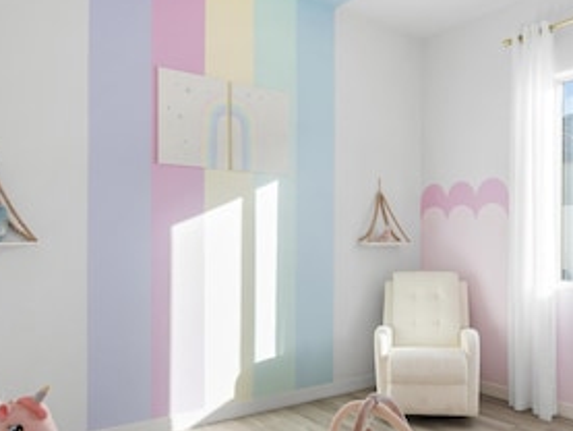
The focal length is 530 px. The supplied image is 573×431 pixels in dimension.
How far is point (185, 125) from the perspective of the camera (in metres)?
3.24

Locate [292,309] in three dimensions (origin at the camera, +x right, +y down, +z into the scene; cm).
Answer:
(7, 65, 357)

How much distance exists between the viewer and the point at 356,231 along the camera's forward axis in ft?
12.7

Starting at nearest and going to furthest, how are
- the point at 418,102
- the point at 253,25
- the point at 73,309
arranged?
1. the point at 73,309
2. the point at 253,25
3. the point at 418,102

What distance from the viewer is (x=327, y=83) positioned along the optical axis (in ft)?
12.4

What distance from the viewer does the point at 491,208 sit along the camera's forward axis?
3.59m

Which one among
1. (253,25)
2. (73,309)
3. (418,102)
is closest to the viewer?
(73,309)

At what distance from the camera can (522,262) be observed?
10.6ft

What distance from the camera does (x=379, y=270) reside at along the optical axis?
13.0 feet

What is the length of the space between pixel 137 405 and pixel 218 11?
236 centimetres

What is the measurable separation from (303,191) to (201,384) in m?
1.40

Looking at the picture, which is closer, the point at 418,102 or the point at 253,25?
the point at 253,25

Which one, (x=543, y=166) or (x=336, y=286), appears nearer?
(x=543, y=166)

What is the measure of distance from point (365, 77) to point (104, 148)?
1.94m

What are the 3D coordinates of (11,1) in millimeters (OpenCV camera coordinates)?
(-1286, -1017, 2853)

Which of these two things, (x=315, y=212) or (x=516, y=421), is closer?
(x=516, y=421)

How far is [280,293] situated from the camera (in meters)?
3.54

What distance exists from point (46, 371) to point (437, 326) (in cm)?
232

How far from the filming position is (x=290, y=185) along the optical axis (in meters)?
3.61

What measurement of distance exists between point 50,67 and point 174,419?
6.56ft

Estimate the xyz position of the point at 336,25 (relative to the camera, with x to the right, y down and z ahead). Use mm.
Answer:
(390, -1341, 3852)

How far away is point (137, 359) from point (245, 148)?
55.2 inches

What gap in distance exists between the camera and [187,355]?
3.19 meters
